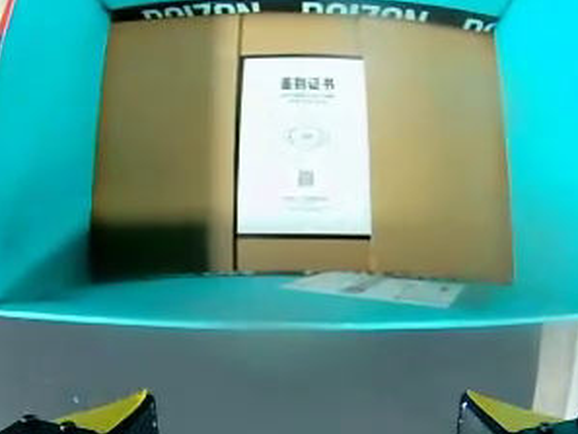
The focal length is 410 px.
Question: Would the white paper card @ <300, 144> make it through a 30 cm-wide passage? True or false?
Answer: True

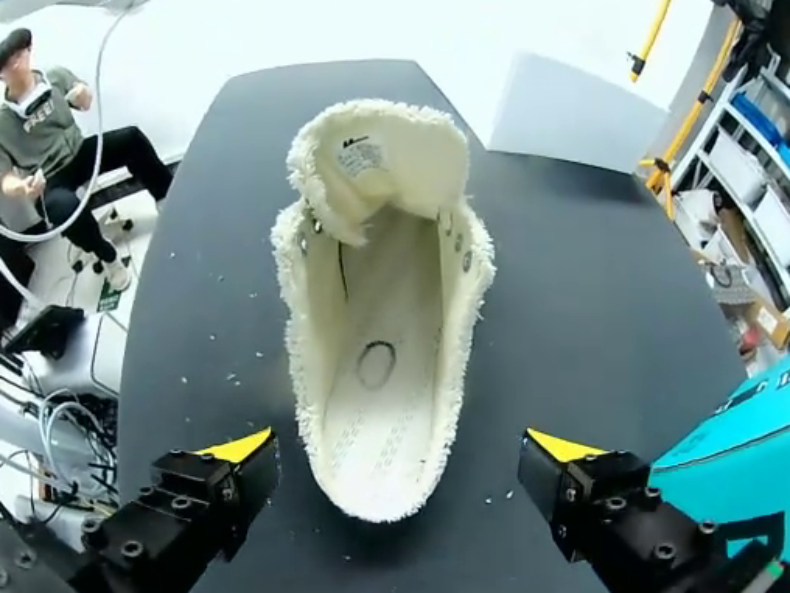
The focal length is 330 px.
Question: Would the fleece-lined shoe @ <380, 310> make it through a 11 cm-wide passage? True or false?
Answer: True

